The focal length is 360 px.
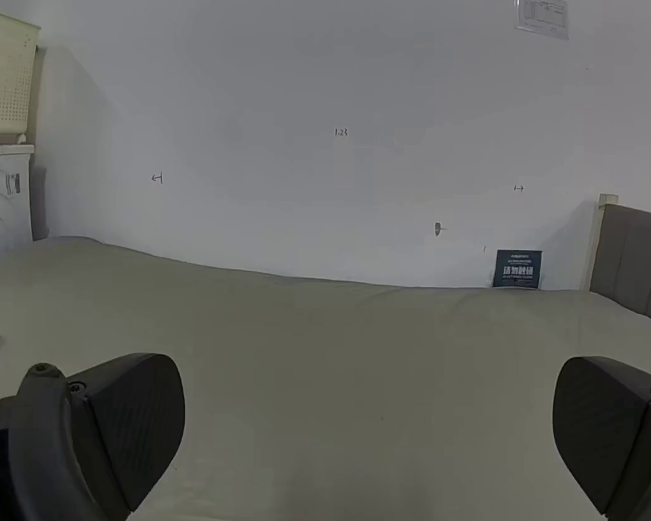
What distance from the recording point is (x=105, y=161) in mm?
1178

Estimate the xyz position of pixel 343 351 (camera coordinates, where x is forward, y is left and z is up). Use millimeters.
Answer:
(717, -34, -186)

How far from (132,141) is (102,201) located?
0.272 meters

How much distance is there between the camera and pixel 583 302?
0.916 meters

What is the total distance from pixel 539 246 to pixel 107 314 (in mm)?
1314

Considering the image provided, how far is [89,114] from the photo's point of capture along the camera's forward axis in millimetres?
1136

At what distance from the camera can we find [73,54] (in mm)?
1076

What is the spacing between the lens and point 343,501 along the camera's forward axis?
14.63 inches

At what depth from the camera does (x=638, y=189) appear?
990mm

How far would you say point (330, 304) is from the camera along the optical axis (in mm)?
952

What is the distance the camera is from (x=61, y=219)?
1.271 meters

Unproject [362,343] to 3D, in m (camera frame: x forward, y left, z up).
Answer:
(0.754, -0.075, -0.179)

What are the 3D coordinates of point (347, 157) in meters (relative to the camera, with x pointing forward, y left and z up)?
(1.082, -0.067, 0.322)

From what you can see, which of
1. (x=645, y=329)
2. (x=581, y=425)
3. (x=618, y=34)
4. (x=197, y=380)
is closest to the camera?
(x=581, y=425)

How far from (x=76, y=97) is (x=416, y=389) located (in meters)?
1.544

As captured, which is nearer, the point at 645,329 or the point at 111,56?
the point at 645,329

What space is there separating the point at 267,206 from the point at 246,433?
0.801 meters

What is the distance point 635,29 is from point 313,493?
5.662 feet

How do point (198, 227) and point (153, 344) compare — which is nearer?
point (153, 344)

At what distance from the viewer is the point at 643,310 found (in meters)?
0.724

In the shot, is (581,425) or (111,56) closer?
(581,425)

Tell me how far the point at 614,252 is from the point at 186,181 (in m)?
1.451

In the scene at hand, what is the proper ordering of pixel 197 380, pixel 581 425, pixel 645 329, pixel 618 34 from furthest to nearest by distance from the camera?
pixel 618 34 → pixel 645 329 → pixel 197 380 → pixel 581 425
